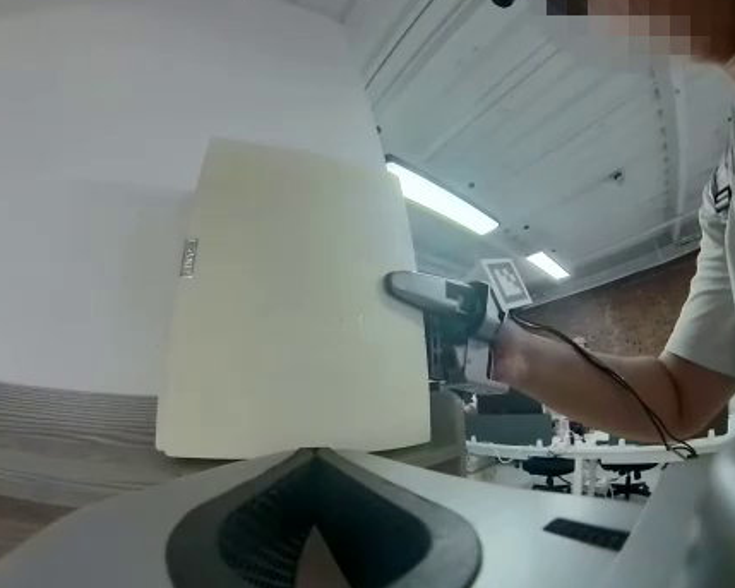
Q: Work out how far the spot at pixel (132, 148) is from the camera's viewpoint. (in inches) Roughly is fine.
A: Roughly 10 inches.
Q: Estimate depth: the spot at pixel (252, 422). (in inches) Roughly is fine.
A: 6 inches or so.
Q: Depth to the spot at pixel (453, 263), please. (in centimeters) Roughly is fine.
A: It's about 354 centimeters away.
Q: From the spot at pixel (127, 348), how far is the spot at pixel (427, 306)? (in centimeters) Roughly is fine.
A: About 33 centimeters, straight-line.
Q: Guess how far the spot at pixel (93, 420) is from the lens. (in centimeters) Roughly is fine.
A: Estimated at 15 centimeters.
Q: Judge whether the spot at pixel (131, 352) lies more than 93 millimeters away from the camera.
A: Yes.
